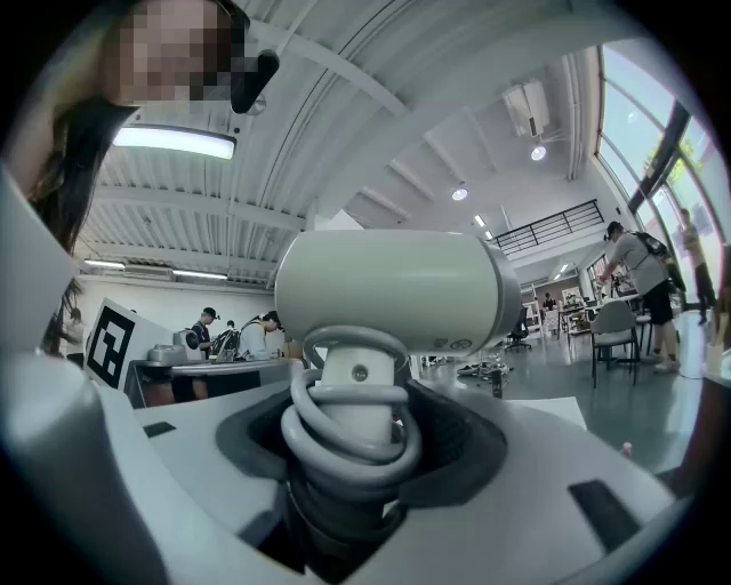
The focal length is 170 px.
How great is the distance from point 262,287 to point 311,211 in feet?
10.346

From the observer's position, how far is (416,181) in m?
5.239

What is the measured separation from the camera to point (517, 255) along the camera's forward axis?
4202 mm

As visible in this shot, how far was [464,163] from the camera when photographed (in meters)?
4.333

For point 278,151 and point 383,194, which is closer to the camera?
point 278,151

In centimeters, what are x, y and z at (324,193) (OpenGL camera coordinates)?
(-43.9, 120.4, -181.3)

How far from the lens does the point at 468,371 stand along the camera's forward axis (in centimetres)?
232.3

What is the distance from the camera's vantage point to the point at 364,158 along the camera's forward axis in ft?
4.378

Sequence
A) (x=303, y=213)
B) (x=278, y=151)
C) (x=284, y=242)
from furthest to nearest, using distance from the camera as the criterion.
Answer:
(x=284, y=242) → (x=303, y=213) → (x=278, y=151)

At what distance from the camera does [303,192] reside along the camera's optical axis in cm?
180.6

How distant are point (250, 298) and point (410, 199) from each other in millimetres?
6594

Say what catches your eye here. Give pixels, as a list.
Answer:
- hair dryer [395, 285]

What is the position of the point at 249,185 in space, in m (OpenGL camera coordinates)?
(-1.273, 1.252, -1.537)

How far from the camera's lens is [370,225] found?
275.03 inches

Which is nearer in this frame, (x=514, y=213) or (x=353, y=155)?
(x=353, y=155)

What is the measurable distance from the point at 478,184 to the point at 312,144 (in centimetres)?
663.6

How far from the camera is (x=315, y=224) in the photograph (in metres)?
1.878

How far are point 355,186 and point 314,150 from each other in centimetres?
53.8
